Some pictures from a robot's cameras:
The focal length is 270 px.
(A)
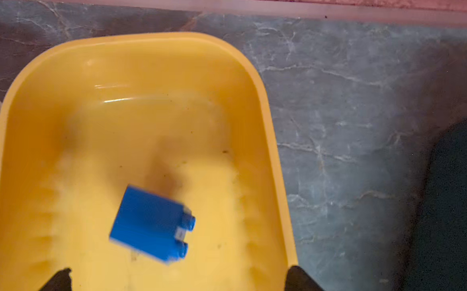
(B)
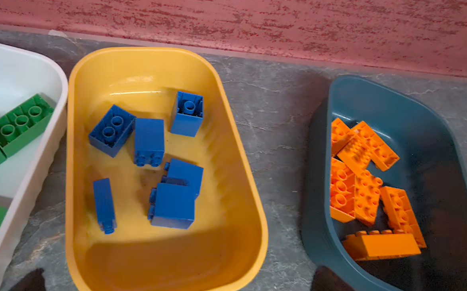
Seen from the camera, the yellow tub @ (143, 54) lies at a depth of 29.5 cm.
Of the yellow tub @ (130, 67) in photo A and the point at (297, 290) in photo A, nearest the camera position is the point at (297, 290) in photo A.
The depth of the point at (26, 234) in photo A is 15.0 cm.
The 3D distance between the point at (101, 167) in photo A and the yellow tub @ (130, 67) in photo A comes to 7.7 cm.
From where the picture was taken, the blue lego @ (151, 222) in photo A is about 16.8 cm away.
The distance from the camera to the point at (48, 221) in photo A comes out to 17.3 cm.
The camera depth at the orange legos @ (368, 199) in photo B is 37.1 cm.
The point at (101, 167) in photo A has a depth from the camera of 19.9 cm.
